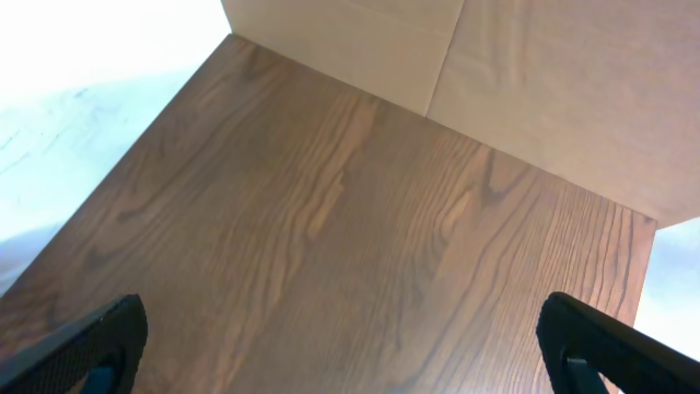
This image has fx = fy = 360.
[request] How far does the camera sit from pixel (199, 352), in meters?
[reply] Maybe 0.48 meters.
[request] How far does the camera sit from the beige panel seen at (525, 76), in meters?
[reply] Maybe 0.44 meters.
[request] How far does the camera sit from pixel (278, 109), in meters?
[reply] Maybe 0.62 meters.
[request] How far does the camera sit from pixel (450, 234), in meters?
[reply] Maybe 0.54 meters.
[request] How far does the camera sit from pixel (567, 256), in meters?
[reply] Maybe 0.52 meters.
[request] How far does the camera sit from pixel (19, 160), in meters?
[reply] Maybe 0.45 meters.
